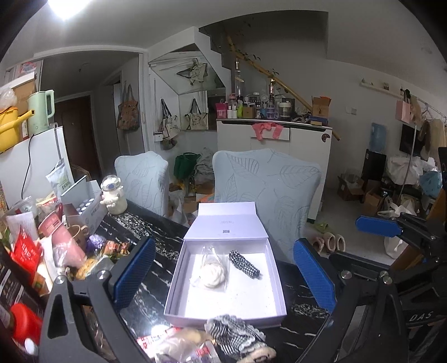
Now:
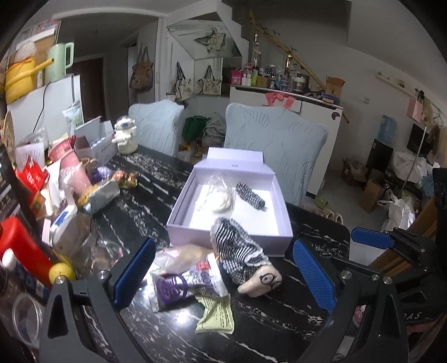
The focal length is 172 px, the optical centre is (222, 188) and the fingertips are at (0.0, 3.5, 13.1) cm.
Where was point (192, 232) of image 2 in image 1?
[189, 320]
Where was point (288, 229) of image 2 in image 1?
[282, 304]
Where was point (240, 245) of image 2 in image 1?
[234, 335]
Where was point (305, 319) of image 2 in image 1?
out of view
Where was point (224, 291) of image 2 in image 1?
out of view
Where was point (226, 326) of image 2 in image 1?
out of view
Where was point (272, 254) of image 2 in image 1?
[269, 325]
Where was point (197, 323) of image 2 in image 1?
out of view
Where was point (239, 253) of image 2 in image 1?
[233, 341]
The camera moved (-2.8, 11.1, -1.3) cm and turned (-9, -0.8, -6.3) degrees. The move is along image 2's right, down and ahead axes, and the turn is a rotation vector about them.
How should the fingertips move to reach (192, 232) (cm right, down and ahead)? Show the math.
Same point in image 1: (189, 320)
Lens distortion: too large to triangulate
Estimated depth ≈ 28.2 cm
Right of the camera ≈ -5.1 cm
Down from the camera ≈ 7.4 cm
Offset = (right, down, depth) - fingertips = (-5.1, 7.4, 28.2) - (0.0, 3.5, 13.1) = (-5.1, 3.9, 15.1) cm
Would the fingertips close on that exact spot? no
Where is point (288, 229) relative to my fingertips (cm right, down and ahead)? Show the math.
Same point in image 1: (282, 304)
Lens distortion: too large to triangulate
Estimated depth ≈ 29.8 cm
Right of the camera ≈ 12.2 cm
Down from the camera ≈ 7.5 cm
Offset = (right, down, depth) - fingertips = (12.2, 7.5, 29.8) - (0.0, 3.5, 13.1) = (12.2, 4.0, 16.7) cm
Would the fingertips close on that exact spot? no
